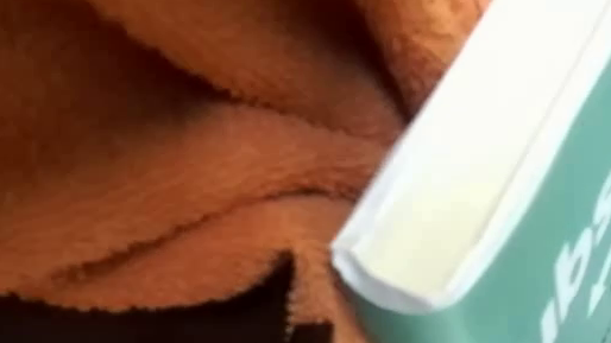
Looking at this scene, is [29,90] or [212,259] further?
[212,259]

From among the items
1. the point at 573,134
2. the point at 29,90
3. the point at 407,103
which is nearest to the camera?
the point at 29,90

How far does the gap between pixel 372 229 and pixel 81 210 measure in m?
0.044

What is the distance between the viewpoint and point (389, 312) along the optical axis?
133mm

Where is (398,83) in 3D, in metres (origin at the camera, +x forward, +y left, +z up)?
(0.162, -0.017, 0.016)

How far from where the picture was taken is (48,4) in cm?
12.5

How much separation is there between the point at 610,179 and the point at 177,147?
0.298ft

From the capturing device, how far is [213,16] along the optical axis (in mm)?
131

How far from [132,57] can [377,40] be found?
0.042 meters

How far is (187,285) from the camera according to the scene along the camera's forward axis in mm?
153

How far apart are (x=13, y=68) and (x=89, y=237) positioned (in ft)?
0.087

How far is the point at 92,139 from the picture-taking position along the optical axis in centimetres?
13.3

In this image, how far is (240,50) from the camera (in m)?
0.139

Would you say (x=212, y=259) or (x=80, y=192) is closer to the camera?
(x=80, y=192)

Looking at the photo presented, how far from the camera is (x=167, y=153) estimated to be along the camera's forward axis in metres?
0.140

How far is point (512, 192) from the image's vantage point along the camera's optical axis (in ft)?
0.448

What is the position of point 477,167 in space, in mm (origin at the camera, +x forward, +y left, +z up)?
(140, -28, 1)

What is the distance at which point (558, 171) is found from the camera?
145 millimetres

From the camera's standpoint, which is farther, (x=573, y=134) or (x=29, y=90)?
(x=573, y=134)

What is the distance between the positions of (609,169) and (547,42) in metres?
0.037

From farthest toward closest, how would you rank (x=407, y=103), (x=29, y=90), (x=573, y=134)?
(x=407, y=103) → (x=573, y=134) → (x=29, y=90)

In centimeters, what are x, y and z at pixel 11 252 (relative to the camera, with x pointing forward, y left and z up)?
(12.3, 4.0, -1.1)

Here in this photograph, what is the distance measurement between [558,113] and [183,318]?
0.260 ft
